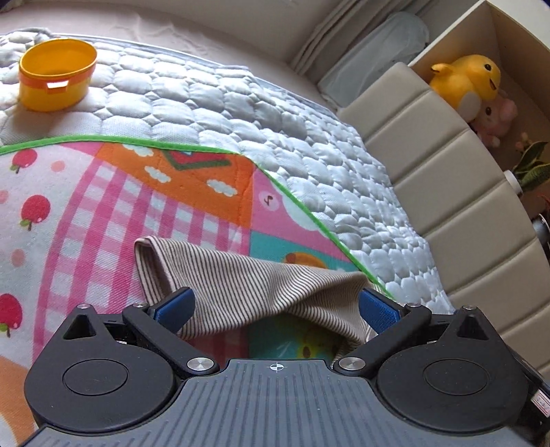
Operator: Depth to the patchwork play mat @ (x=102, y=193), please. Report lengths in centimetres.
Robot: 18.3 centimetres.
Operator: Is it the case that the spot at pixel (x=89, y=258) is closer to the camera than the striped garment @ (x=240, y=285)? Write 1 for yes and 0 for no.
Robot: 1
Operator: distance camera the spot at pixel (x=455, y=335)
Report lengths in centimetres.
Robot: 6.5 centimetres.
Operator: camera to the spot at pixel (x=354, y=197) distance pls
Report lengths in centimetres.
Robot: 50.6 centimetres.
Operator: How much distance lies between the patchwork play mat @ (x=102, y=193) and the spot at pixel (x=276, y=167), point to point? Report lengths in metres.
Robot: 0.278 metres.
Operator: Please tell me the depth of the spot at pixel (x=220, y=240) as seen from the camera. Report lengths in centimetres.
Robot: 26.2 centimetres.
